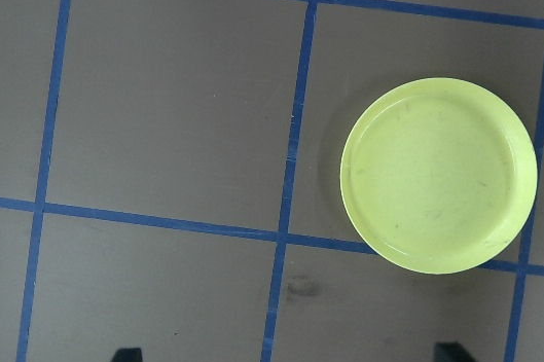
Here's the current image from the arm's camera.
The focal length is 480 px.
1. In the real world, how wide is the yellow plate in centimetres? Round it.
Approximately 18 centimeters.
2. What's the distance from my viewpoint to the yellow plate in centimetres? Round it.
Approximately 46 centimeters.
